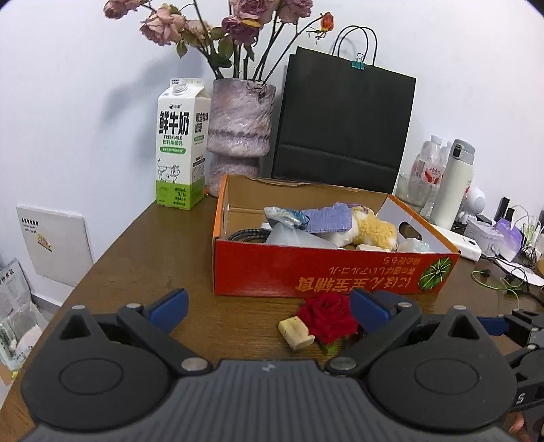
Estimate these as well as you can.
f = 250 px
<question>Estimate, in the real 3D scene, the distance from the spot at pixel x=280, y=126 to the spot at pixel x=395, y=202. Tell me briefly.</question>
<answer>Best guess: 26.6 centimetres.</answer>
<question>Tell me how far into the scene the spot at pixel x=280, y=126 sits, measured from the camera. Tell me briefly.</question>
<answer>The camera is 45.5 centimetres from the spot at pixel x=280, y=126.</answer>
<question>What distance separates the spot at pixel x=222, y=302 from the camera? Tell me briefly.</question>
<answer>25.7 centimetres from the camera.</answer>
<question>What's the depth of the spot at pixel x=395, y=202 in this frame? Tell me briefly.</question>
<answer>Around 45.2 centimetres.</answer>
